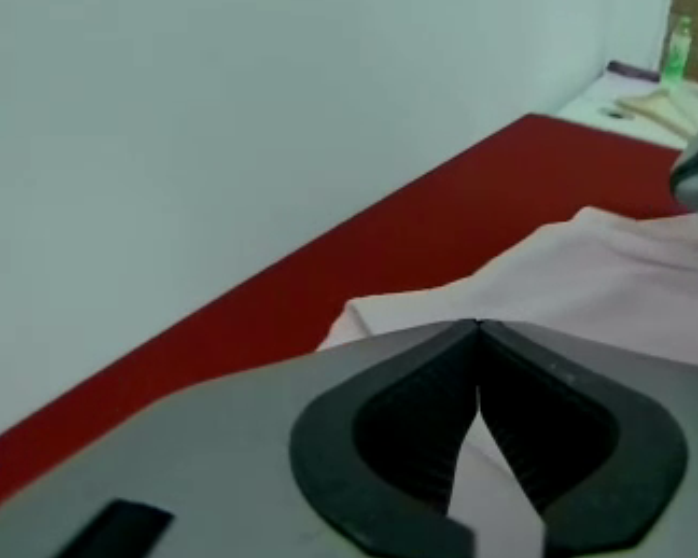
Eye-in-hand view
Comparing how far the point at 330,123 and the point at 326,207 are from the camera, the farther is the point at 326,207.
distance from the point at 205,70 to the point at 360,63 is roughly 0.106 m
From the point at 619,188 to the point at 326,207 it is 0.285 m.
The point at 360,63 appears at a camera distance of 0.198 m.
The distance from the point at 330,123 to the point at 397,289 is 0.121 m.
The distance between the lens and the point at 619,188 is 0.242 m.
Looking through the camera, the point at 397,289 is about 0.219 m away.
